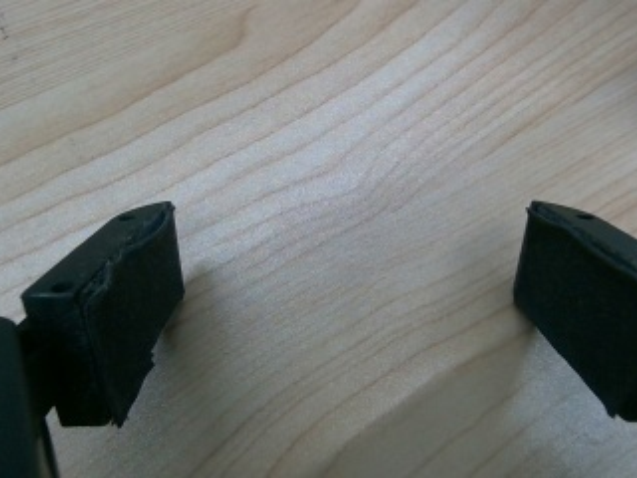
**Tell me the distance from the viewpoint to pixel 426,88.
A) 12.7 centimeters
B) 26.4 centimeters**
A

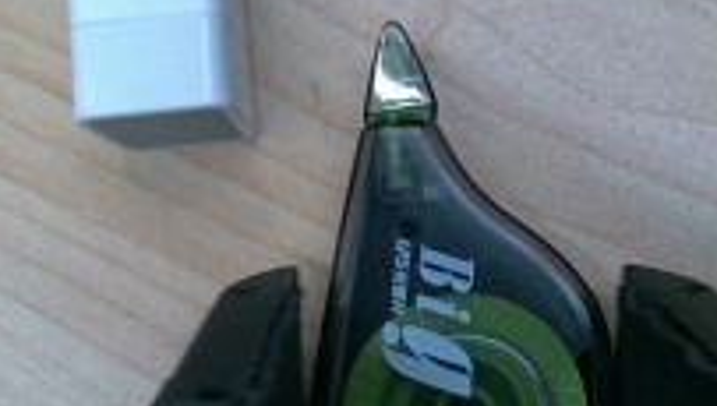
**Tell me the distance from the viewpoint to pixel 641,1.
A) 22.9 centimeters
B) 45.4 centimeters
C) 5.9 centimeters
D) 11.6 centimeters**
D

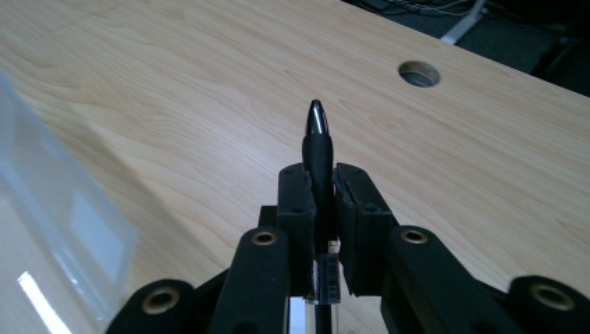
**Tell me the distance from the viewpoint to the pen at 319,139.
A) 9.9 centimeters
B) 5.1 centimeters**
A

